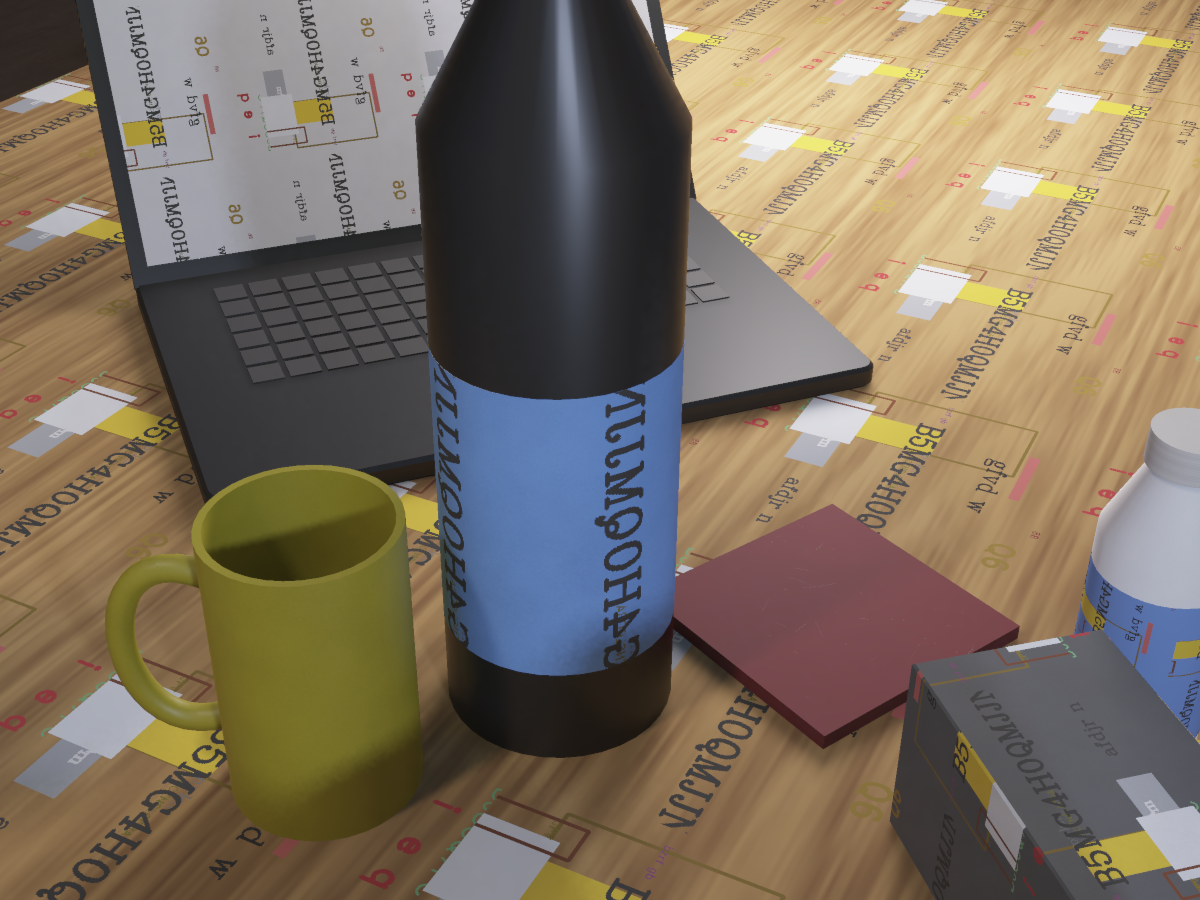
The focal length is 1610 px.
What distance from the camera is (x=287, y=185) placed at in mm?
923

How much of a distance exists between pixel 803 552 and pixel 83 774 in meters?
0.307

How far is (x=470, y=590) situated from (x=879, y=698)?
16.6 cm

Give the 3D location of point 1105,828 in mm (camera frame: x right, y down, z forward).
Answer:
(148, 111, 470)

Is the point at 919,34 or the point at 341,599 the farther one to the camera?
the point at 919,34

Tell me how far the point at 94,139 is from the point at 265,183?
25.4 centimetres

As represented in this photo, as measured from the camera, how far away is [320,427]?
772 millimetres

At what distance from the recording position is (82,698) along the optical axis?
62.6 centimetres

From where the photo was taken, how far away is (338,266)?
0.918 metres

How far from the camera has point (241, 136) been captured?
0.915 m

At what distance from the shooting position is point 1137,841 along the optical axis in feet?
1.529

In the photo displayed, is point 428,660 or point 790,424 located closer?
point 428,660

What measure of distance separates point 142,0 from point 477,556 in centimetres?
49.2

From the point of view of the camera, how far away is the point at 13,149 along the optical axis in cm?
109.3

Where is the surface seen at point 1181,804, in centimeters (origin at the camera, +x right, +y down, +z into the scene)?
(17.3, 10.5, 47.9)

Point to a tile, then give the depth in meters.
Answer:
[829, 621], 0.658 meters

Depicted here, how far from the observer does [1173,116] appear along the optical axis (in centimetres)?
115.8

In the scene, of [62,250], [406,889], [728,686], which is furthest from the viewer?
[62,250]
